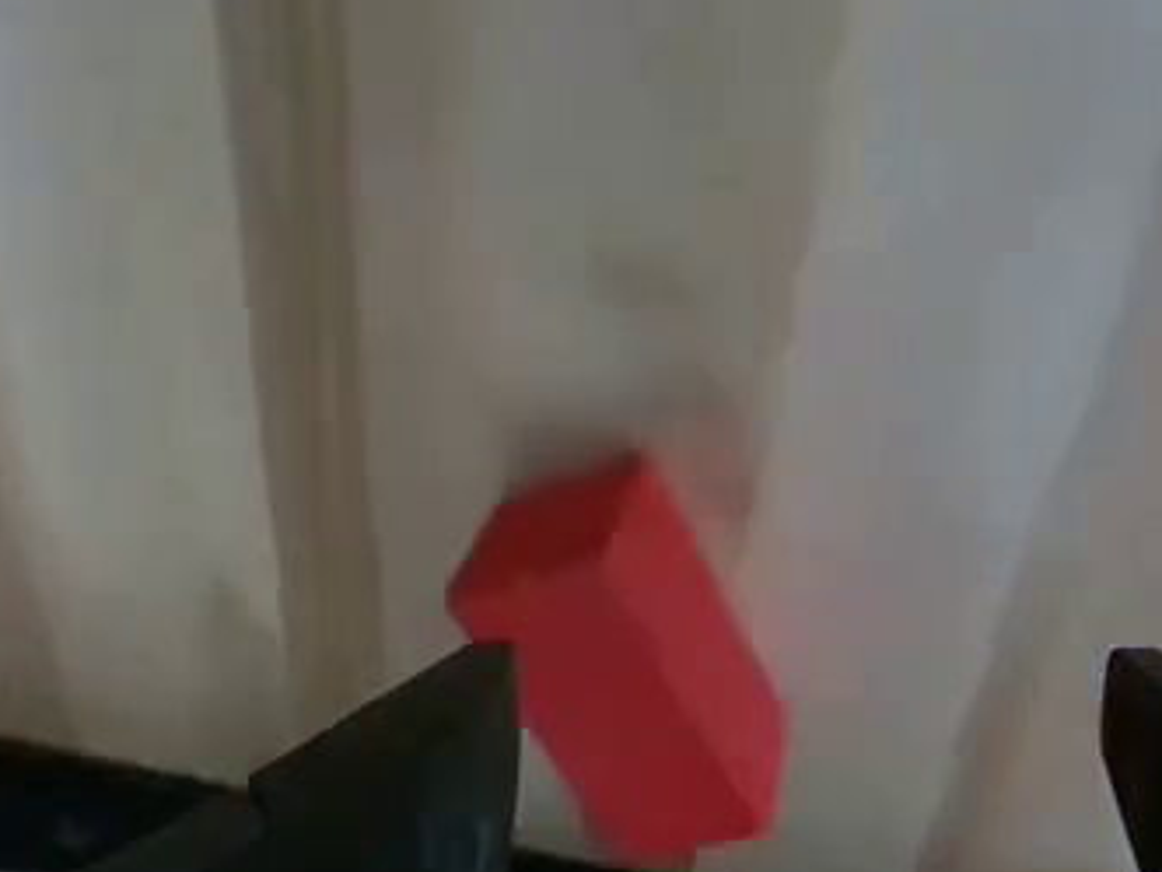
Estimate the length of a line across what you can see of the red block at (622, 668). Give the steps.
Physical span ≈ 6.6 cm
Opposite edges: (530, 491), (713, 842)
Apparent span = √((713 − 530)² + (842 − 491)²) = 396 px
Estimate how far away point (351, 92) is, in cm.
16.3
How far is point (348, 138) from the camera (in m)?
0.167
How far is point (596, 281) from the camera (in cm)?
17.4
